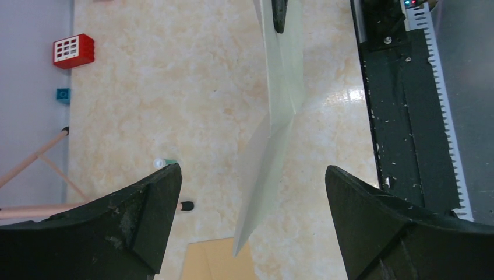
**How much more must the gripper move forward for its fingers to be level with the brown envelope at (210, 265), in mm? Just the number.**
52

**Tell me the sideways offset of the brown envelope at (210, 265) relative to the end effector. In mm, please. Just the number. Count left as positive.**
+83

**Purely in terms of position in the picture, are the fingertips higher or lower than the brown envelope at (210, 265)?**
higher

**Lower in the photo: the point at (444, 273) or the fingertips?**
the point at (444, 273)

